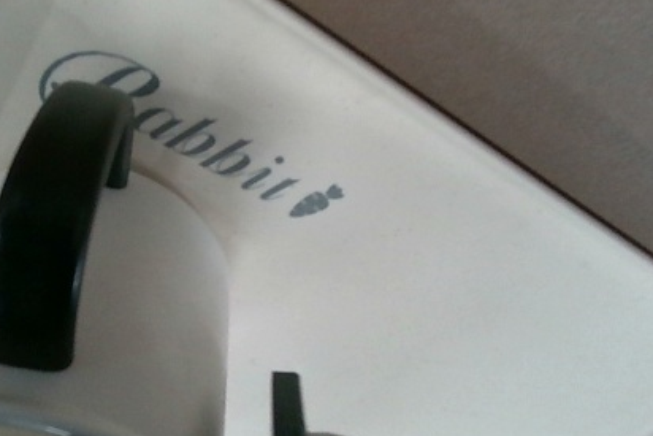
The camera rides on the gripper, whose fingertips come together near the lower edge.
> In the wrist camera image, what side-to-side and up-down translation aligns the tool tip with the tray at (460,317)? Answer in a sentence.
Before approaching the tray at (460,317), the arm must first move 7.8 centimetres to the right and 1.8 centimetres up.
> Vertically, in the gripper's view, how far is the black loop handle at (75,146) from the jaws' center line? Answer in a sentence.
For the arm to point straight at the black loop handle at (75,146), its up/down shift in the gripper's own frame is 7.6 centimetres up.
> Along the approach axis only, how far from the fingertips to the tray at (460,317)? Answer in a sentence.
The gripper's remaining advance to be level with the tray at (460,317) is 4.3 centimetres.
> By how much, and which way, is the black loop handle at (75,146) off to the side of the gripper? Answer in a sentence.
To be in line with the black loop handle at (75,146), the fingertips should slide 2.0 centimetres to the left.
> What's the depth to the black loop handle at (75,146)? Answer in a sentence.
As far as I can tell, the black loop handle at (75,146) is 10.2 centimetres from the camera.
